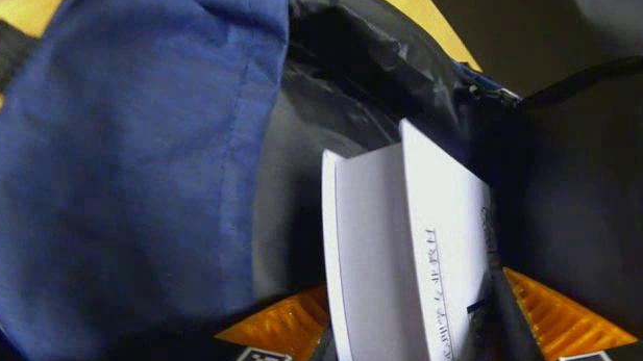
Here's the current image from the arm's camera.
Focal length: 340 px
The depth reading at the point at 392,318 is 0.085 meters.
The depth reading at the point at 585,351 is 0.059 meters.
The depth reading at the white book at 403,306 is 0.083 meters.
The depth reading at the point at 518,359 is 0.072 meters.
